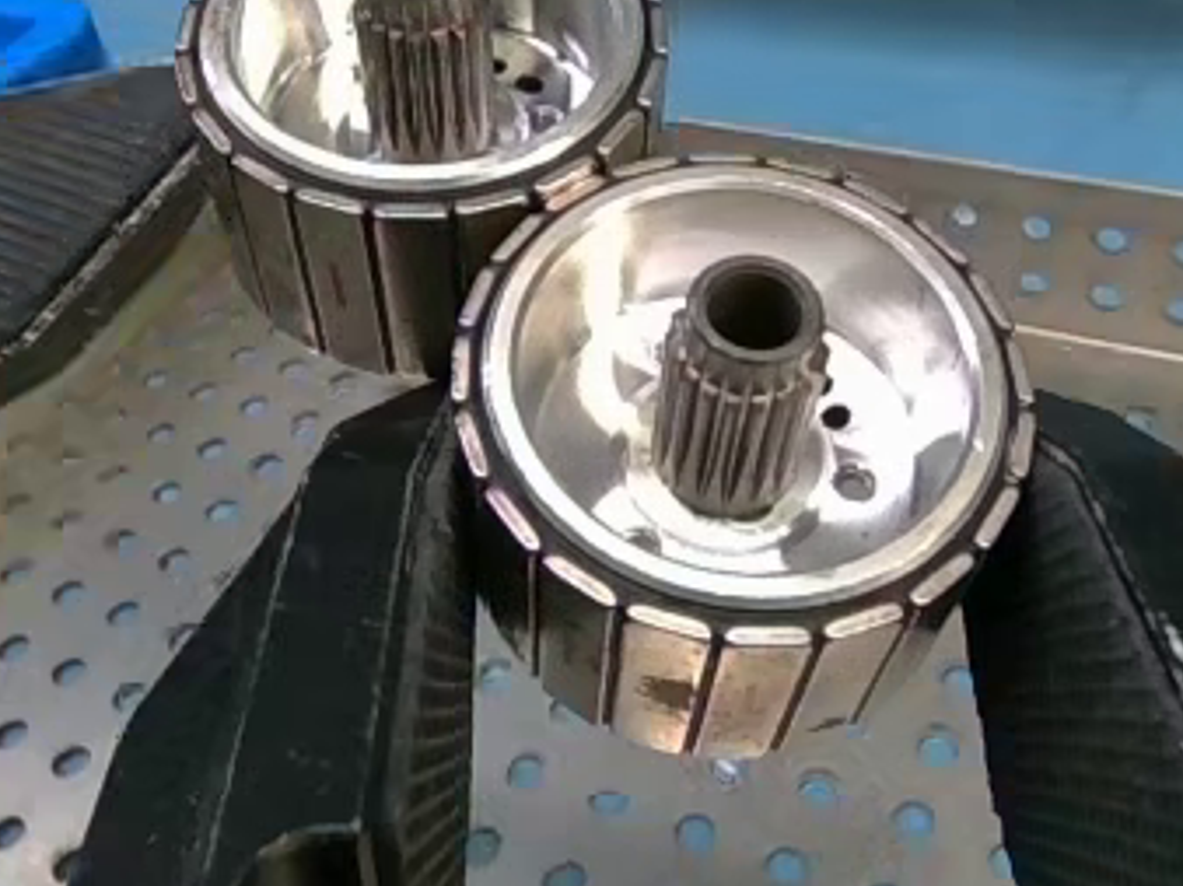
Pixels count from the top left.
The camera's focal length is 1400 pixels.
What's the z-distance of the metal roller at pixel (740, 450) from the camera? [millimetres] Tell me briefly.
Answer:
The metal roller at pixel (740, 450) sits 81 mm from the camera.
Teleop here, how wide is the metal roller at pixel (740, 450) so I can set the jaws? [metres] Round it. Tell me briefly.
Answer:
To grasp the metal roller at pixel (740, 450), the gripper must open about 0.03 m.
